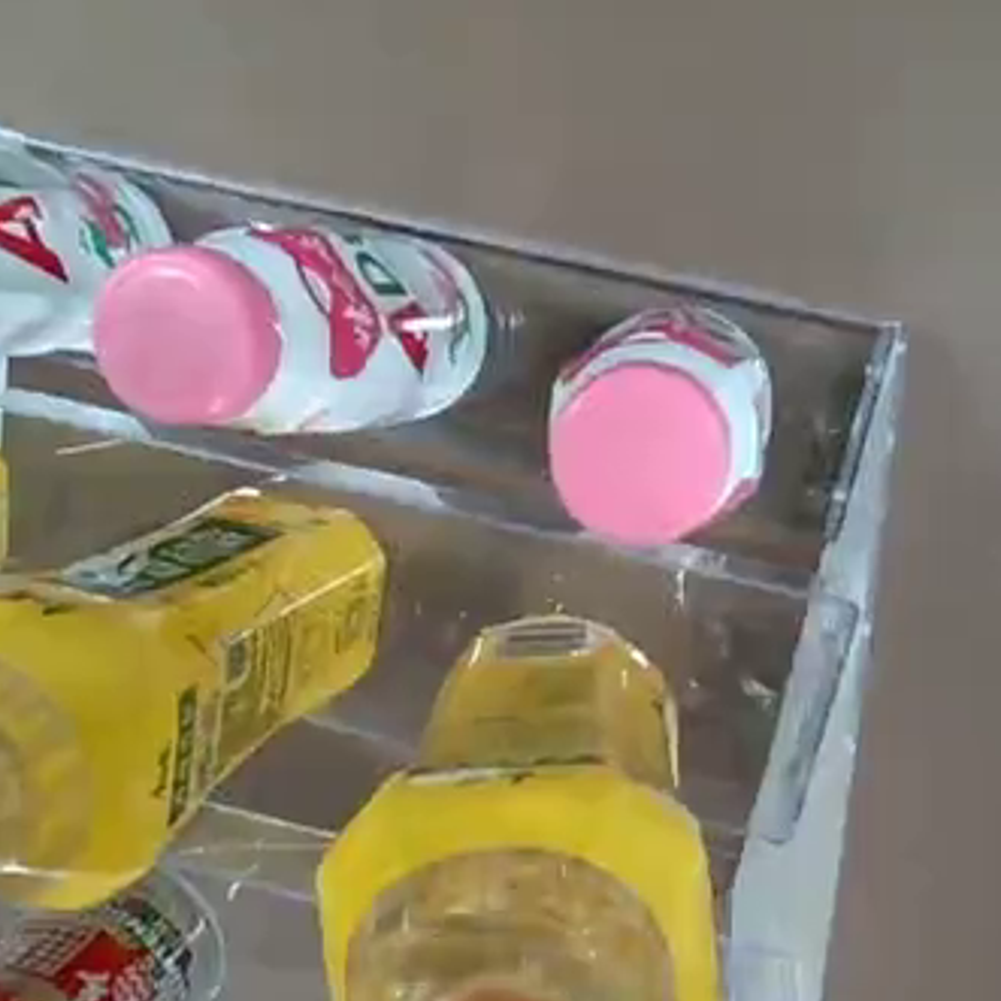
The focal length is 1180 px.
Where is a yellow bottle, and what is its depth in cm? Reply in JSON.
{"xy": [43, 721], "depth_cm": 21.0}
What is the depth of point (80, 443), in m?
0.445
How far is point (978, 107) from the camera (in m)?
0.406
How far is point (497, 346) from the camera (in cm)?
44.4
